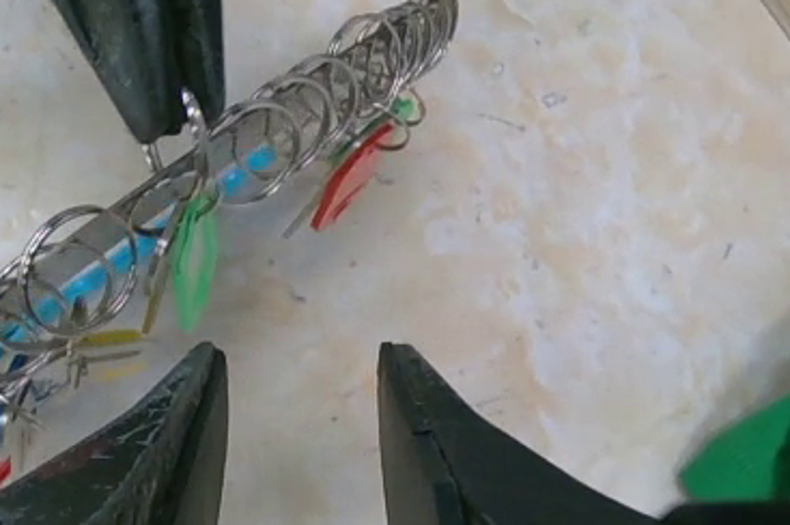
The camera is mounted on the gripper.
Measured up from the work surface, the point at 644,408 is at 0 millimetres.
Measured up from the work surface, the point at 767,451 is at 23 millimetres.
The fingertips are 125 millimetres off the work surface.
